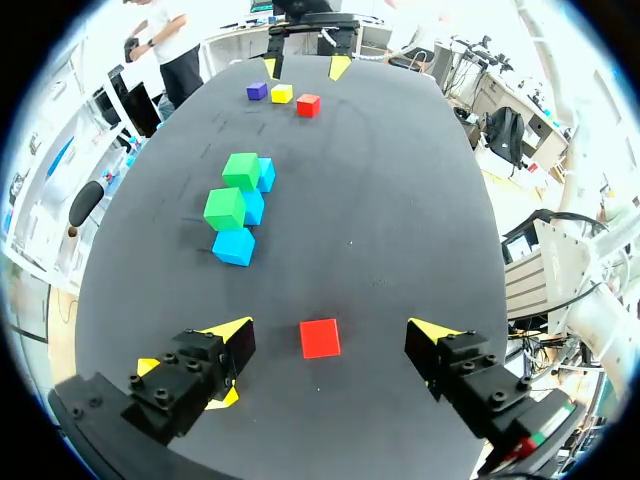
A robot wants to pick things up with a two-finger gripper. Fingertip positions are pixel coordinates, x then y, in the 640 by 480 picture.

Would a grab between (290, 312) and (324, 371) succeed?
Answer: Yes

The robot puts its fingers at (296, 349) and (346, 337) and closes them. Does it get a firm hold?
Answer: Yes

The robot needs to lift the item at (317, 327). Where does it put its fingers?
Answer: [[291, 339], [349, 336]]

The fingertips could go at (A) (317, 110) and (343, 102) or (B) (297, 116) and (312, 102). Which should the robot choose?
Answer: B

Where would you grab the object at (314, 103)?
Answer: [[295, 107], [322, 112]]

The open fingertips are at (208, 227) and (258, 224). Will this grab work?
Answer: Yes

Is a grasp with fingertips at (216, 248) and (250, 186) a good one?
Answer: No

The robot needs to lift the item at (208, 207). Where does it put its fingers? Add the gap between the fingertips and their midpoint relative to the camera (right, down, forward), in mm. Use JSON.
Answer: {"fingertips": [[207, 232], [256, 229]], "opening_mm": 53, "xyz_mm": [-96, -13, 189]}

